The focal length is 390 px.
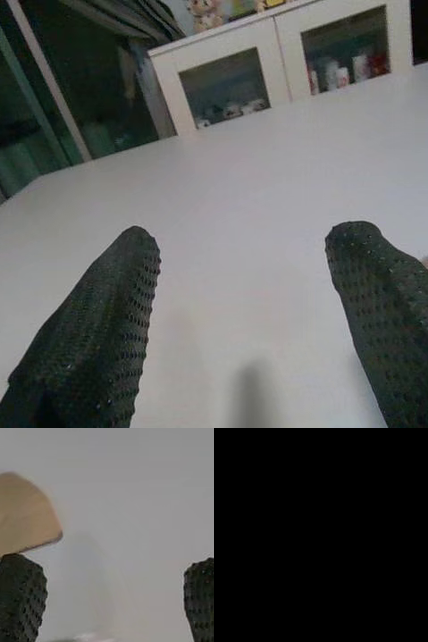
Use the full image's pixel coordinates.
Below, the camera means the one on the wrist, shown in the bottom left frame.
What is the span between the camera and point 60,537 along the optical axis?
190 mm

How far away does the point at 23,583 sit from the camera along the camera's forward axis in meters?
0.084

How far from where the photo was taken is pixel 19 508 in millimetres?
186

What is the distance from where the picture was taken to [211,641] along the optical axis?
88 millimetres

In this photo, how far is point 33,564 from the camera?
9.8 centimetres

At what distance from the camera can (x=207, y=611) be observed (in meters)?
0.091

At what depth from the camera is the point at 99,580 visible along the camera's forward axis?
0.171 m

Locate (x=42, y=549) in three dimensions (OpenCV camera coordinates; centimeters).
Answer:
(-3.1, 0.7, 18.2)

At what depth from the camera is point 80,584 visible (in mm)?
167

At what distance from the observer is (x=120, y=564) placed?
0.182m
